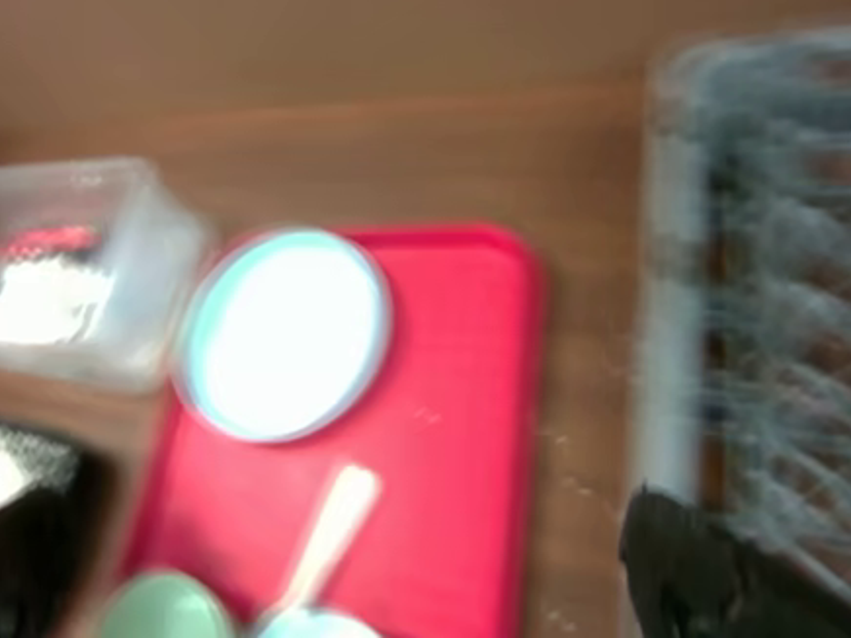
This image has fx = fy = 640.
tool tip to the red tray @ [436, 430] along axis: 29.8 centimetres
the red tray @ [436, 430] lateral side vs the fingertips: right
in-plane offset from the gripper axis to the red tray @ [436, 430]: right by 6.3 centimetres, then down by 21.1 centimetres
